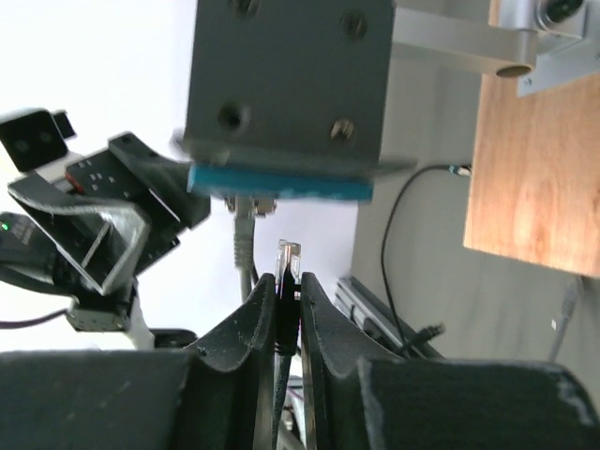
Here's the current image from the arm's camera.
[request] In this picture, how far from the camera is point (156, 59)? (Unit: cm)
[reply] about 78.3 centimeters
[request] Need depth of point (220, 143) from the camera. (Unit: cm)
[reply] about 7.6 centimeters
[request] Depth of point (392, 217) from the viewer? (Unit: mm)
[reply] about 686 millimeters
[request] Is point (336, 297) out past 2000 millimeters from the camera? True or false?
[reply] false
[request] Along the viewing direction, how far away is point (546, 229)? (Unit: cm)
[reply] about 34.9 centimeters
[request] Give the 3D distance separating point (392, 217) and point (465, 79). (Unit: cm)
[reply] about 26.9 centimeters
